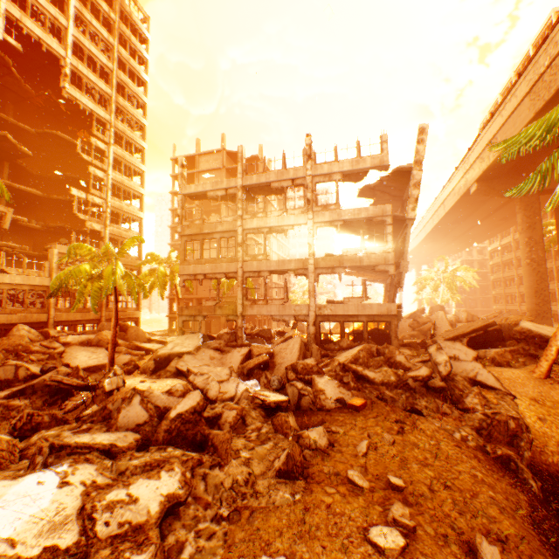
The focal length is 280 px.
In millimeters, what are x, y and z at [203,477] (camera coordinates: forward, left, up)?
(5328, 1440, -3771)

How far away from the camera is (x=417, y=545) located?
420 centimetres

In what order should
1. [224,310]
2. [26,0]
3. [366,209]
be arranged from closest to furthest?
[366,209] → [224,310] → [26,0]

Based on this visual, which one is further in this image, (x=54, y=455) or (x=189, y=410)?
(x=189, y=410)

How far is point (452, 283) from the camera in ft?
143

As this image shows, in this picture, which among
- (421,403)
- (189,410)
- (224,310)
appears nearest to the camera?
(189,410)

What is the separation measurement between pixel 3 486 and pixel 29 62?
37.9m

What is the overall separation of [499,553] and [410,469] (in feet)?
5.63

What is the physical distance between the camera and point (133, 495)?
179 inches

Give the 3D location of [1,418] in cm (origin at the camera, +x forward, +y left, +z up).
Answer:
(1200, 1194, -598)

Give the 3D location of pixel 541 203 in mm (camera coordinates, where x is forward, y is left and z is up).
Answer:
(33031, -31018, 9032)

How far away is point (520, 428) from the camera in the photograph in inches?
329

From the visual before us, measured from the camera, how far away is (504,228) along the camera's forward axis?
43906 millimetres

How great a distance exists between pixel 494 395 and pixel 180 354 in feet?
50.6

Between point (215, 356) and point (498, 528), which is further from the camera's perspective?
point (215, 356)

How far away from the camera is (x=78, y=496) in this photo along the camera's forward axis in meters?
4.40

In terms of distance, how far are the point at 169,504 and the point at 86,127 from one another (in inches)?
1550

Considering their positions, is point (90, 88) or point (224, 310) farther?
point (90, 88)

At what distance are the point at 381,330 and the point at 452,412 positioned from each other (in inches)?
409

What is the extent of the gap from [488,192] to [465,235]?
23879 mm

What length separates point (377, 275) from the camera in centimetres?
2378

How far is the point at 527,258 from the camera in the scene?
83.8ft

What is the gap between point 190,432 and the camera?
255 inches
